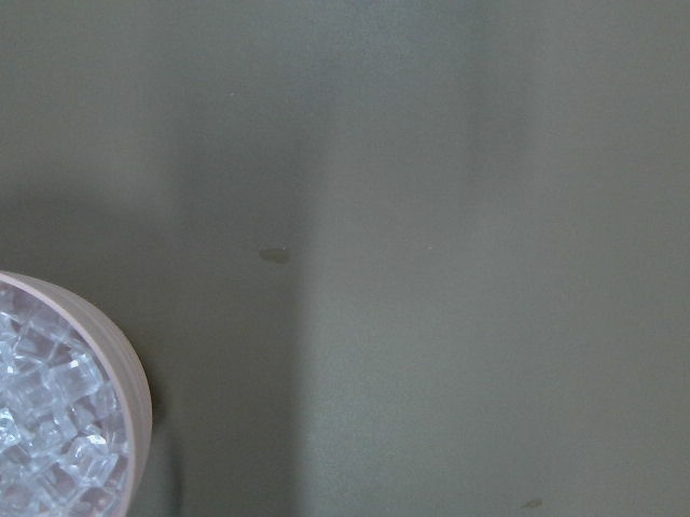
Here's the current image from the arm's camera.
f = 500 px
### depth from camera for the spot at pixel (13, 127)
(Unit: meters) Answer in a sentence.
The spot at pixel (13, 127) has a depth from the camera of 0.356 m.

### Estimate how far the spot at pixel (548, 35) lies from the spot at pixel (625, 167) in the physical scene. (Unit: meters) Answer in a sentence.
A straight line from the spot at pixel (625, 167) to the spot at pixel (548, 35) would be 0.104 m long.

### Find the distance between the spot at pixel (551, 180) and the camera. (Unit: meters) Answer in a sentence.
In camera coordinates, the spot at pixel (551, 180) has a depth of 0.343 m.

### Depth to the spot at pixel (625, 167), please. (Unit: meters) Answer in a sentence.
The camera is separated from the spot at pixel (625, 167) by 0.340 m.

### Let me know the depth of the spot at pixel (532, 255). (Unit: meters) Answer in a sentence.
The distance from the camera to the spot at pixel (532, 255) comes out to 0.346 m.

